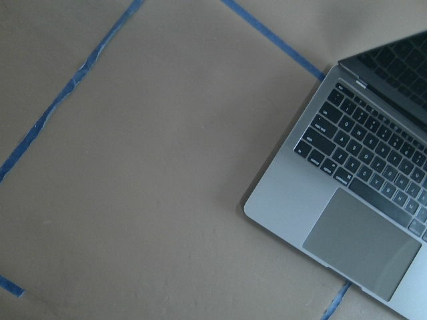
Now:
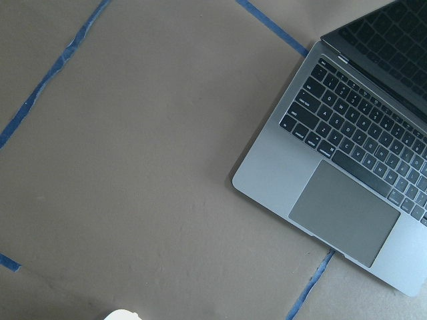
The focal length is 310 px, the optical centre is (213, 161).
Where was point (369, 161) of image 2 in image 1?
[388, 190]
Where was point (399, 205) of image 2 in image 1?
[420, 236]
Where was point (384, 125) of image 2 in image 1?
[404, 152]
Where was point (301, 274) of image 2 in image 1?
[315, 307]
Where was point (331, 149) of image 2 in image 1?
[348, 176]
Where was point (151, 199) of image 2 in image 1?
[160, 226]
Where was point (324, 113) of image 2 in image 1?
[341, 139]
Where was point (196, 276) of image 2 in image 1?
[204, 307]
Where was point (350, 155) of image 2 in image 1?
[368, 182]
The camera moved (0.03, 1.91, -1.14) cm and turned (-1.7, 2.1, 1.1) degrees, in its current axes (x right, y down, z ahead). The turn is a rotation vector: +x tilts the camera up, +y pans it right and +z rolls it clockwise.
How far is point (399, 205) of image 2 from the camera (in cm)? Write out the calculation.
Match in image 1: (420, 236)
Lens distortion: small
Corrected for the turn = (420, 236) rotated by (1.7, -2.1, -1.1) degrees = (404, 221)
Shift in y = 221 - 205 = 16 px
Pixels from centre = 221 - 161 = 60 px
Depth = (focal length * move down - pixels from centre * move ahead) / shift = (310 * 1.91 - 60 * (-1.14)) / 16 = (592.1 - (-68.4)) / 16 = 660.5 / 16 = 41.3 cm
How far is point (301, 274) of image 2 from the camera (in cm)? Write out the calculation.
Match in image 1: (315, 307)
Lens distortion: small
Corrected for the turn = (315, 307) rotated by (1.7, -2.1, -1.1) degrees = (304, 293)
Shift in y = 293 - 274 = 19 px
Pixels from centre = 293 - 161 = 132 px
Depth = (focal length * move down - pixels from centre * move ahead) / shift = (310 * 1.91 - 132 * (-1.14)) / 19 = (592.1 - (-150.48)) / 19 = 742.58 / 19 = 39.1 cm
